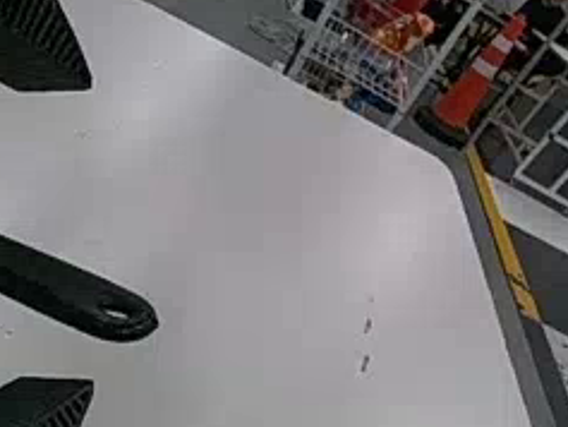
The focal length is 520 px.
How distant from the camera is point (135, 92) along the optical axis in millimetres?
475

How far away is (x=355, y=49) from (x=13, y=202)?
1.110 metres

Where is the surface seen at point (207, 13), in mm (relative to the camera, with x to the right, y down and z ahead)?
(-448, -1165, 3062)

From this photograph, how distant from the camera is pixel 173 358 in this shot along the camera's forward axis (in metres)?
0.278

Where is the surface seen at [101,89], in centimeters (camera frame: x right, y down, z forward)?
(-15.8, -10.7, 45.2)

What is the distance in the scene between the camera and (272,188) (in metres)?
0.459

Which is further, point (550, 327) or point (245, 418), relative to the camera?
point (550, 327)

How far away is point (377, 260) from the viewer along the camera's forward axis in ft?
1.472

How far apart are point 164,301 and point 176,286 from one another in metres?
0.016

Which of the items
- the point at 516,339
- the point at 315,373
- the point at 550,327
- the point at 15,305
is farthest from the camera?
the point at 550,327

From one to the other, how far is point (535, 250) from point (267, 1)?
2562 mm

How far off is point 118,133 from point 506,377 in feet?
1.192

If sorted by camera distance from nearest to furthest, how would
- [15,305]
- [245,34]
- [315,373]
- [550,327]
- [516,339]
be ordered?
[15,305]
[315,373]
[516,339]
[550,327]
[245,34]

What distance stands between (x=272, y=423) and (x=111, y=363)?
0.295ft

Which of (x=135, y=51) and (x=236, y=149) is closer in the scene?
(x=236, y=149)

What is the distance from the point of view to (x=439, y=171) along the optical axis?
683 millimetres

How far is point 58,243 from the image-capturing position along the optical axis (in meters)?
0.301

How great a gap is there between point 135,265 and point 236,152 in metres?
0.190

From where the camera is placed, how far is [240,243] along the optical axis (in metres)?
0.380

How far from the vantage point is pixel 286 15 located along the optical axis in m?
3.806

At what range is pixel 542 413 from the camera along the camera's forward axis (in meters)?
1.634

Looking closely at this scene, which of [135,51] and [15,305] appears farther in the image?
[135,51]

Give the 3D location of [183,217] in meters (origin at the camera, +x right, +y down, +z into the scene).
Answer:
(-0.072, 0.003, 0.374)
